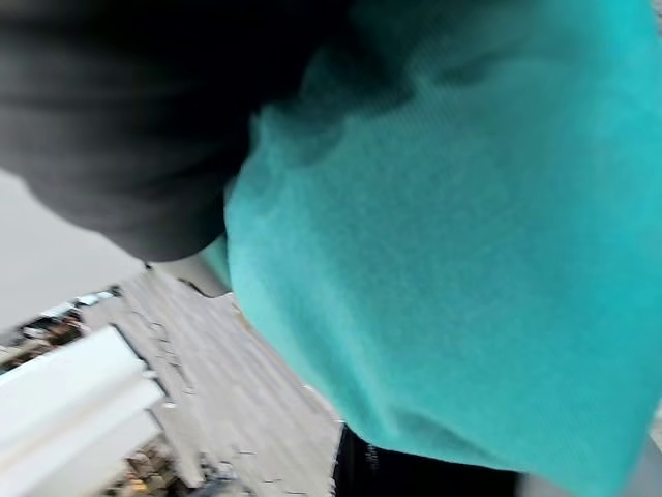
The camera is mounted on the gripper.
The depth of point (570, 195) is 0.086 meters.
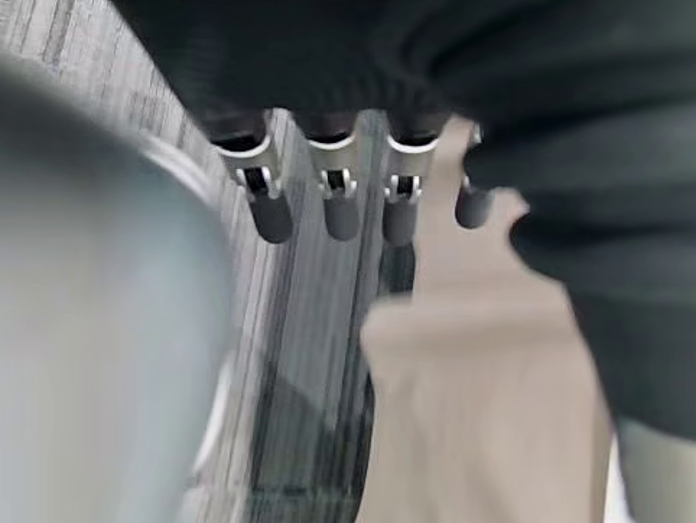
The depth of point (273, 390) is 0.591 meters.
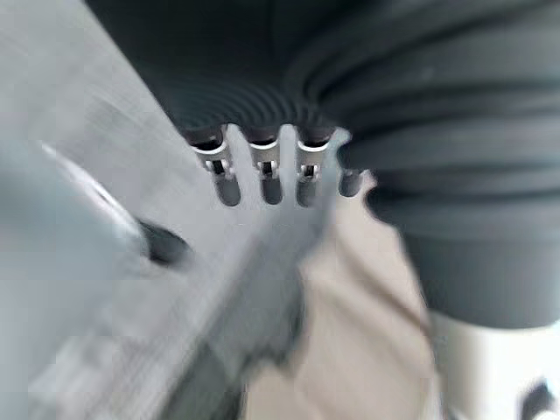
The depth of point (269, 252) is 0.635 meters.
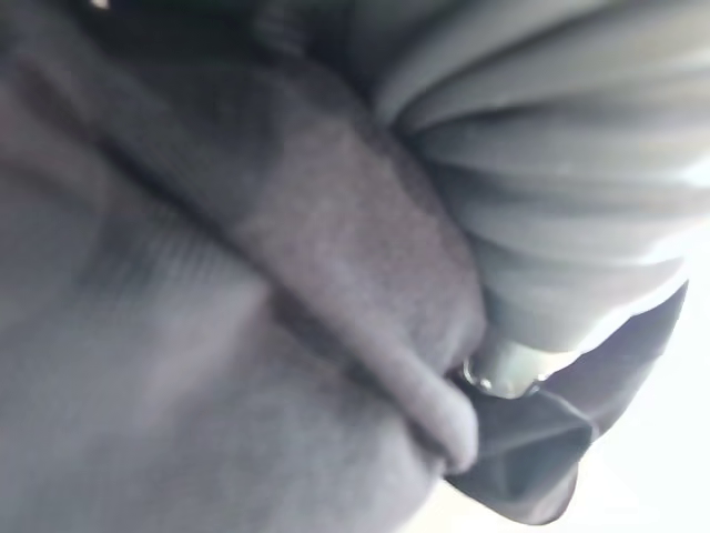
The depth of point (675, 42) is 0.047 meters.
